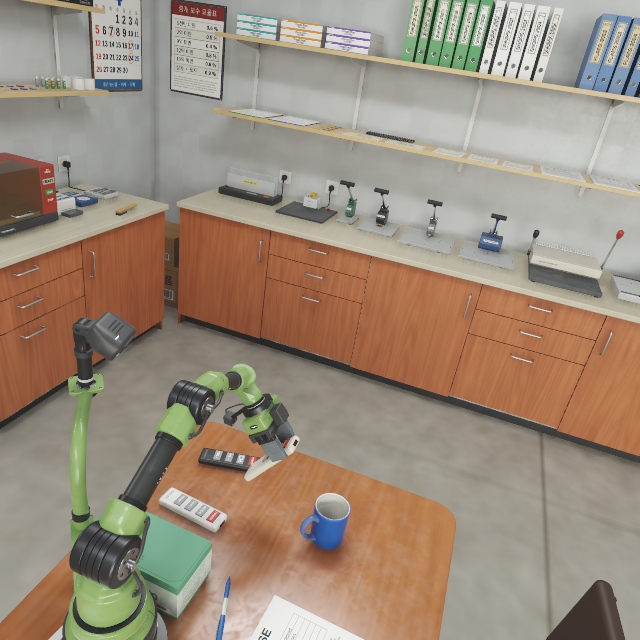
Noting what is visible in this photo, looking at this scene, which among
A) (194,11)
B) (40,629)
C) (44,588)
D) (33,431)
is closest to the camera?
(40,629)

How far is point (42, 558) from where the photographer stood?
1837 millimetres

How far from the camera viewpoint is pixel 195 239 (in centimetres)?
311.6

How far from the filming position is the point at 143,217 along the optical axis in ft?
9.11

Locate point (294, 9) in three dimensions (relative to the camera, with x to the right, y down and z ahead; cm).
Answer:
(-14.6, -177.8, 299.8)

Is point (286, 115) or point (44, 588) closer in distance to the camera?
point (44, 588)

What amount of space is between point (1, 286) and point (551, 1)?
2851 mm

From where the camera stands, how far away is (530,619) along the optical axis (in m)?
1.89

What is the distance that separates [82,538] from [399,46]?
9.571 ft

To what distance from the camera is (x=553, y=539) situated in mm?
2244

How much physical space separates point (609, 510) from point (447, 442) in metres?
0.79

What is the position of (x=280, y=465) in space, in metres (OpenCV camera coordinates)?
(-0.104, 0.383, 1.376)

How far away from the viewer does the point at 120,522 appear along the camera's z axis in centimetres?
76.2

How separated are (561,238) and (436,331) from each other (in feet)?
3.07

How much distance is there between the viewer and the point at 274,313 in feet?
10.28

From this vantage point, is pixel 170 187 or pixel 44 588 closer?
pixel 44 588

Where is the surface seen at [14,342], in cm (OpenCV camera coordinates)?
(-129.3, 9.5, 221.5)

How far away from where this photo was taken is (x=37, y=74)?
103.22 inches

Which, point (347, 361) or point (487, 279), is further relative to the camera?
point (347, 361)

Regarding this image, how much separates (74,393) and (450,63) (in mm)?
2378

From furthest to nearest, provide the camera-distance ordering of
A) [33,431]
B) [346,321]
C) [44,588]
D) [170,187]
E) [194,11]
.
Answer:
1. [170,187]
2. [194,11]
3. [346,321]
4. [33,431]
5. [44,588]

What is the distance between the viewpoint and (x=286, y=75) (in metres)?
3.16

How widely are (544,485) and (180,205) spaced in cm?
245.0
